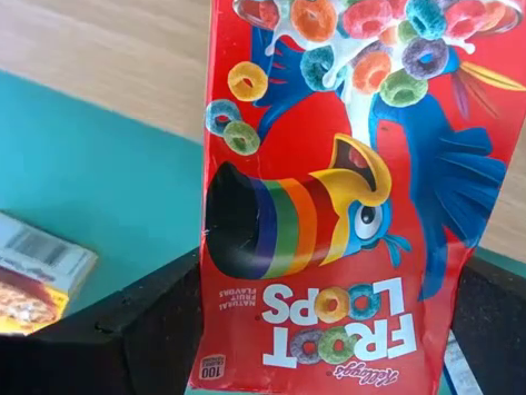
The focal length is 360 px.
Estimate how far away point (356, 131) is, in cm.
8.2
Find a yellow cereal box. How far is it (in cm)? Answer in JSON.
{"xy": [15, 270], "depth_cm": 21.4}
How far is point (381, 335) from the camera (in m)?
0.096
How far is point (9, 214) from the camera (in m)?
0.239
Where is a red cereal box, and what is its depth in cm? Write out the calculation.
Location: (370, 87)
Edges: (205, 181), (496, 198)
Apparent size = sqrt((496 - 205)^2 + (198 - 181)^2) = 291 px
Real size ≈ 7.0 cm
Depth = focal length * real size / apparent size = 360 * 7.0 / 291 = 8.7 cm
